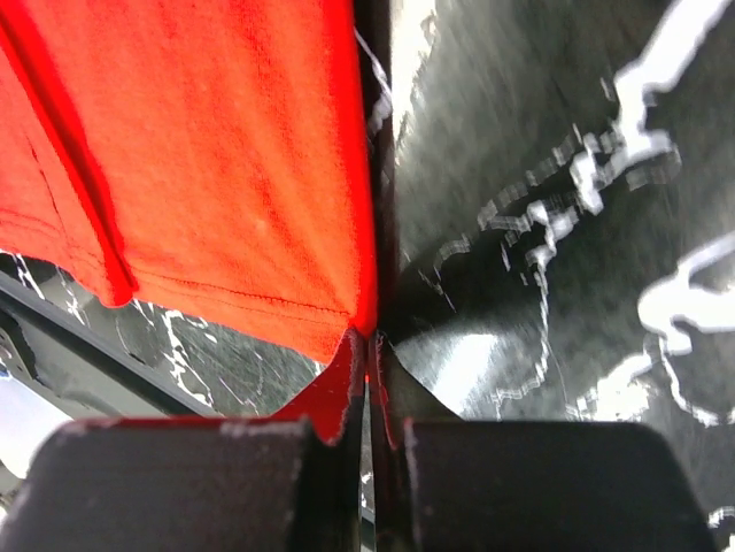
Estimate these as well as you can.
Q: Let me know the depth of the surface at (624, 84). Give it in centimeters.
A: 8.1 centimeters.
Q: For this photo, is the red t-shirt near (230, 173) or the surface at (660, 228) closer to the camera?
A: The surface at (660, 228).
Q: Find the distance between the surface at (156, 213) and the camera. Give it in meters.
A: 0.159 meters.
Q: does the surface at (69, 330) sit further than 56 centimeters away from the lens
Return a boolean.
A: False
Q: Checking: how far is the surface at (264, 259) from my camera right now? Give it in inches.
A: 5.8 inches.
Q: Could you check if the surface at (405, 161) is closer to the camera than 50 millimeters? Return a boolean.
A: False
